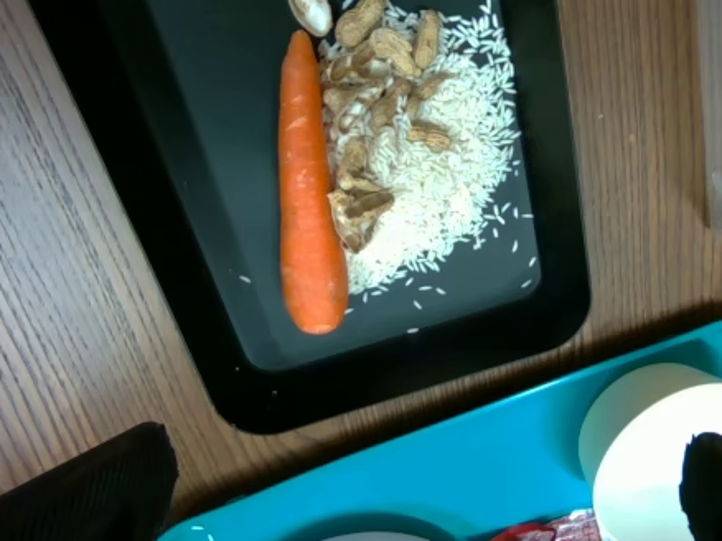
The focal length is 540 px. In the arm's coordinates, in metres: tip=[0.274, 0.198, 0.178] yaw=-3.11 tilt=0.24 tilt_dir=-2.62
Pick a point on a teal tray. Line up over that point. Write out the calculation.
Teal tray: at (478, 475)
Spot straight below the gripper: (353, 222)
Gap right in the image ≈ 0.073 m
Gap up in the image ≈ -0.177 m
Image right, in the arm's axes = (cos(yaw), sin(yaw)) = (cos(-3.11), sin(-3.11)) = (-1.000, -0.032)
Image up, in the arm's axes = (-sin(yaw), cos(yaw)) = (0.032, -1.000)
Move = gap right * image right + gap up * image up = 0.073 * (-1.000, -0.032) + (-0.177) * (0.032, -1.000) = (-0.079, 0.175) m
Goal = tip + move = (0.274, 0.198) + (-0.079, 0.175) = (0.195, 0.373) m
Length of the move = sqrt((-0.079)^2 + 0.175^2) = 0.192 m
Lined up before the move (within 0.02 m)? 0.192 >= 0.02, so no
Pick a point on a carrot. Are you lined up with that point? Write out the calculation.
Carrot: at (314, 254)
Spot straight below the gripper: (353, 222)
Gap right in the image ≈ -0.018 m
Gap up in the image ≈ -0.013 m
Image right, in the arm's axes = (cos(yaw), sin(yaw)) = (cos(-3.11), sin(-3.11)) = (-1.000, -0.032)
Image up, in the arm's axes = (-sin(yaw), cos(yaw)) = (0.032, -1.000)
Move = gap right * image right + gap up * image up = -0.018 * (-1.000, -0.032) + (-0.013) * (0.032, -1.000) = (0.018, 0.014) m
Goal = tip + move = (0.274, 0.198) + (0.018, 0.014) = (0.292, 0.212) m
Length of the move = sqrt(0.018^2 + 0.014^2) = 0.023 m
Lined up (within 0.02 m)? 0.023 >= 0.02, so no
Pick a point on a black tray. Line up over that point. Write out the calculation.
Black tray: at (167, 33)
Spot straight below the gripper: (353, 222)
Gap right in the image ≈ -0.074 m
Gap up in the image ≈ 0.079 m
Image right, in the arm's axes = (cos(yaw), sin(yaw)) = (cos(-3.11), sin(-3.11)) = (-1.000, -0.032)
Image up, in the arm's axes = (-sin(yaw), cos(yaw)) = (0.032, -1.000)
Move = gap right * image right + gap up * image up = -0.074 * (-1.000, -0.032) + 0.079 * (0.032, -1.000) = (0.077, -0.077) m
Goal = tip + move = (0.274, 0.198) + (0.077, -0.077) = (0.351, 0.121) m
Length of the move = sqrt(0.077^2 + (-0.077)^2) = 0.109 m
Lined up before the move (within 0.02 m)? 0.109 >= 0.02, so no
